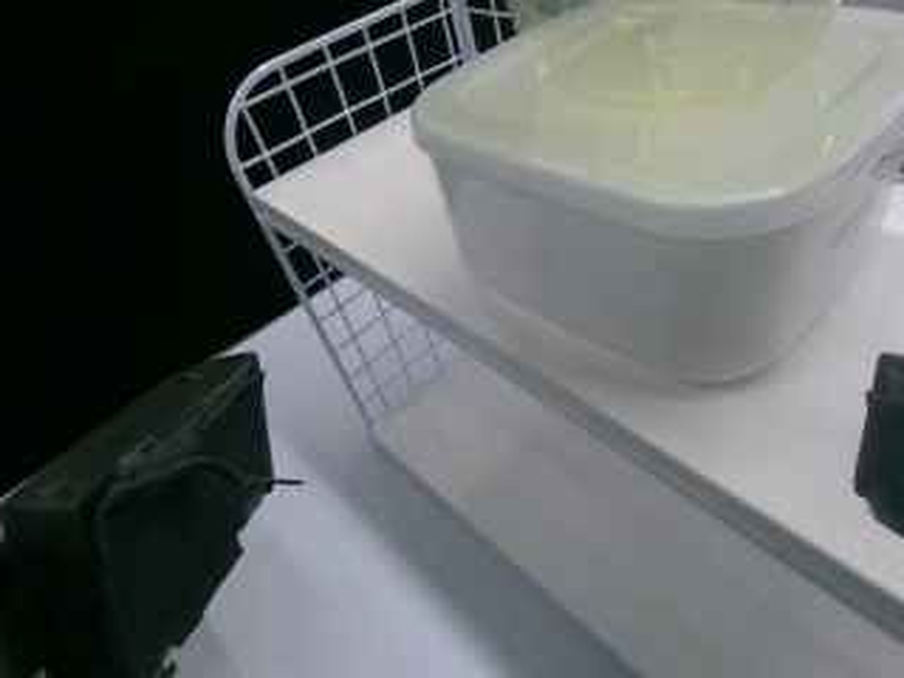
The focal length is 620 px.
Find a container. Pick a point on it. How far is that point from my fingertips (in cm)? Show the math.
Where the fingertips would meet: at (555, 374), depth: about 11.2 cm
Container: at (673, 185), depth: about 13.1 cm
Forward = object depth - fingertip depth = 13.1 - 11.2 = 1.9 cm
Right of the fingertips: about 2.7 cm
Down from the fingertips: about -3.9 cm
Distance = sqrt(forward^2 + right^2 + down^2) = sqrt(1.9^2 + 2.7^2 + (-3.9)^2) = 5.1 cm
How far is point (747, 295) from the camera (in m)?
0.144
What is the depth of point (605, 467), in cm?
37.2
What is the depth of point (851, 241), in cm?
16.8
